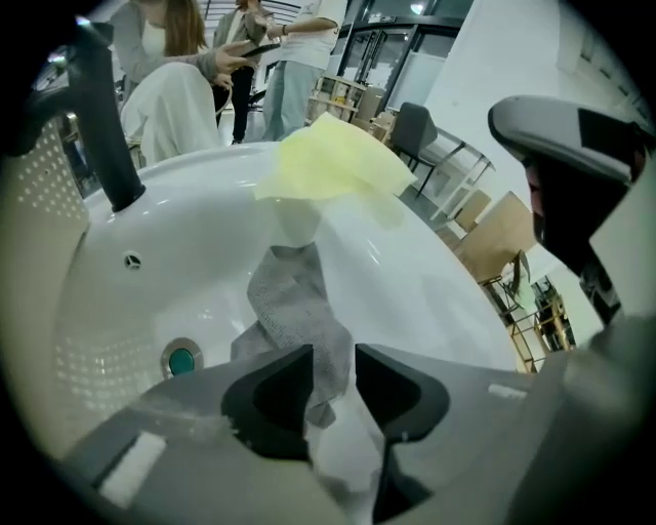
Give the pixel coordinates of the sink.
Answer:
(204, 241)

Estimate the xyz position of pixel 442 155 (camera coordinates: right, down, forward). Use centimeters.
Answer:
(132.4, -136.9, 140.5)

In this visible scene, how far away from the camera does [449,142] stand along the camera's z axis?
4.179 feet

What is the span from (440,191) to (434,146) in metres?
0.598

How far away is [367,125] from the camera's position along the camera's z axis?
133.9 centimetres

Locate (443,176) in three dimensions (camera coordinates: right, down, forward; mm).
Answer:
(1295, -1072, 1444)

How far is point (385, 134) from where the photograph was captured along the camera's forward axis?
4.512 feet

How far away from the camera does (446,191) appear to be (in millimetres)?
1485

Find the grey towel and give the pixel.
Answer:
[298,307]

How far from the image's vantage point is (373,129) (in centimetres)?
132.2

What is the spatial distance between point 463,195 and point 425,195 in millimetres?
530

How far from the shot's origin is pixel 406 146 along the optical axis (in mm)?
1054

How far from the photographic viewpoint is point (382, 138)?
1411 millimetres

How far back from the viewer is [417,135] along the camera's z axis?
2.993 feet
